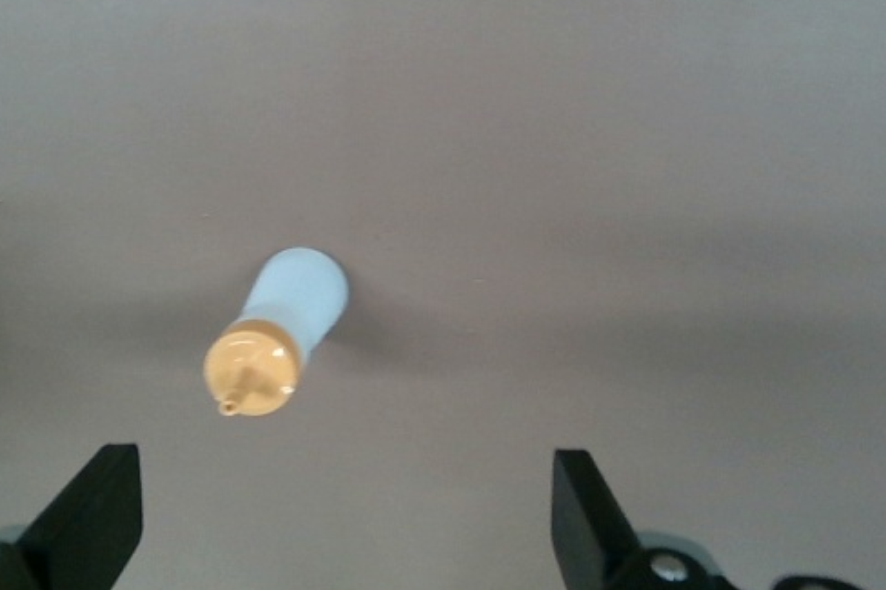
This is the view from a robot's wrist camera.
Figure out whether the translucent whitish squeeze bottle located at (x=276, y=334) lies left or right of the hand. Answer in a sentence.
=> Compared with the jaws, the translucent whitish squeeze bottle located at (x=276, y=334) is off to the left.
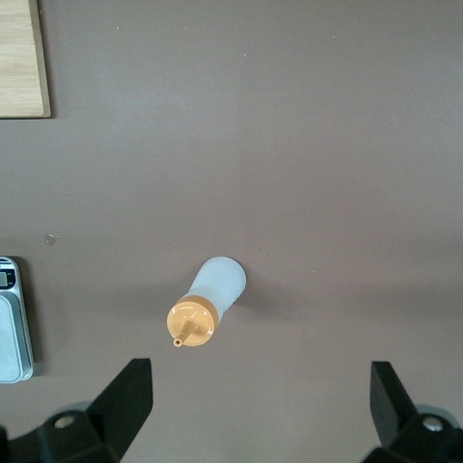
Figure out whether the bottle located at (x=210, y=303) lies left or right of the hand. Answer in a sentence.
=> Compared with the jaws, the bottle located at (x=210, y=303) is off to the left.
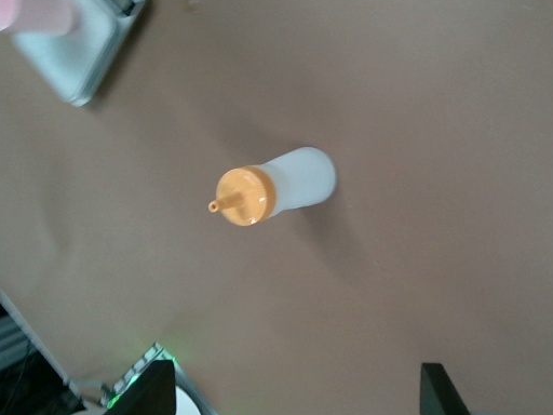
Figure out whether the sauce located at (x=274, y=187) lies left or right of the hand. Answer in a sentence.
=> Compared with the jaws, the sauce located at (x=274, y=187) is off to the left.
